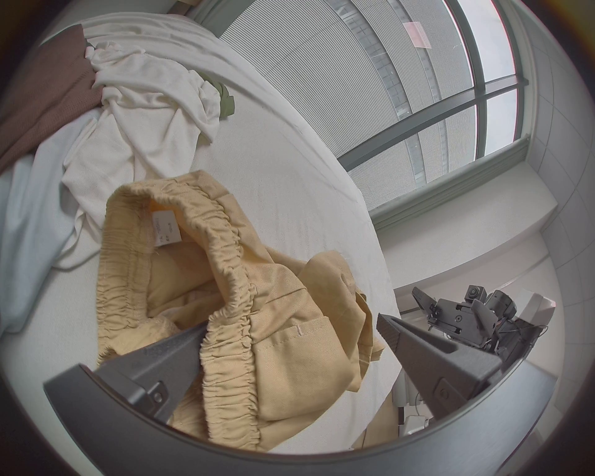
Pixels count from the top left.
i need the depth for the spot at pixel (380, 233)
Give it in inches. From the viewpoint of this photo, the spot at pixel (380, 233) is 75.8 inches away.
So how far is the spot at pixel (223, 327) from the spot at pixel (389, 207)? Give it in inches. Straight-line distance, the spot at pixel (223, 327) to the spot at pixel (389, 207): 74.0 inches.
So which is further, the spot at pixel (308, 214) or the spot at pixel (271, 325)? Between the spot at pixel (308, 214) and the spot at pixel (271, 325), the object deeper in the scene is the spot at pixel (308, 214).
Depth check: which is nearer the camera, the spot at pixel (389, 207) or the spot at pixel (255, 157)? Of the two, the spot at pixel (389, 207) and the spot at pixel (255, 157), the one nearest the camera is the spot at pixel (255, 157).
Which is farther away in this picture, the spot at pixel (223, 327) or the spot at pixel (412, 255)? Checking the spot at pixel (223, 327) against the spot at pixel (412, 255), the farther from the camera turns out to be the spot at pixel (412, 255).
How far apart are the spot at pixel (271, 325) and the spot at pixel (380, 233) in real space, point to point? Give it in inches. The estimated distance from the spot at pixel (380, 233) to the spot at pixel (271, 325) is 84.0 inches.
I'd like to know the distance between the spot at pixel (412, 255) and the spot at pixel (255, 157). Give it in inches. The Euclidean distance from the spot at pixel (412, 255) to the spot at pixel (255, 157) measures 79.2 inches.
